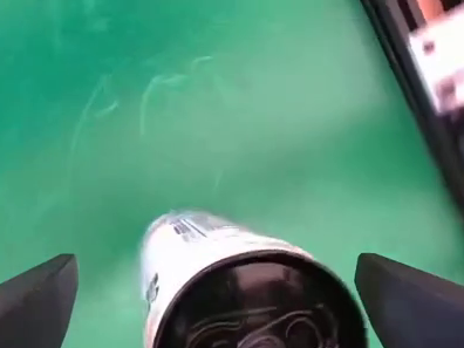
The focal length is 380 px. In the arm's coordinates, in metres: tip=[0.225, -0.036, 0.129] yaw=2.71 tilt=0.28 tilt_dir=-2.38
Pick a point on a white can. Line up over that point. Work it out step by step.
White can: pixel (241, 319)
Spot straight below the gripper: (227, 276)
Gap right in the picture ≈ 0.003 m
Gap up in the picture ≈ -0.011 m
Picture right, in the arm's axes = (cos(yaw), sin(yaw)) = (cos(2.71), sin(2.71)) = (-0.908, 0.418)
Picture up, in the arm's axes = (-sin(yaw), cos(yaw)) = (-0.418, -0.908)
Move = gap right × picture right + gap up × picture up = 0.003 × (-0.908, 0.418) + (-0.011) × (-0.418, -0.908) = (0.002, 0.011) m
Goal = tip + move = (0.225, -0.036) + (0.002, 0.011) = (0.227, -0.025) m
Length of the move = √(0.002² + 0.011²) = 0.011 m
Lined up before the move (within 0.02 m)? 0.011 < 0.02, so yes
